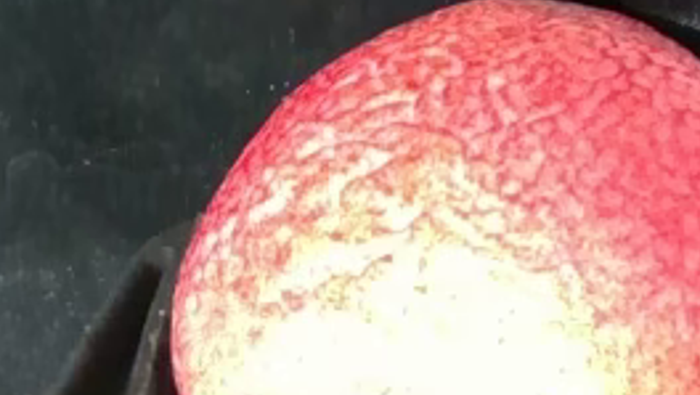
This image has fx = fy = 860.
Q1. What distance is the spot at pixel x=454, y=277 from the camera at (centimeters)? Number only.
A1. 7.0

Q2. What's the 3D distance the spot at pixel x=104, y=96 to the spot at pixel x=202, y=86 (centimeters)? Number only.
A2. 1.2

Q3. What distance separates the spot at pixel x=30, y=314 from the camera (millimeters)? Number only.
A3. 118

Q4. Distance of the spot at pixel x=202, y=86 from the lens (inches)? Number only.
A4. 4.4

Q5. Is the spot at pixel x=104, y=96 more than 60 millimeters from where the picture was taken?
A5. yes

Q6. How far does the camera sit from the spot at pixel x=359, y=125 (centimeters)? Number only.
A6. 8.0

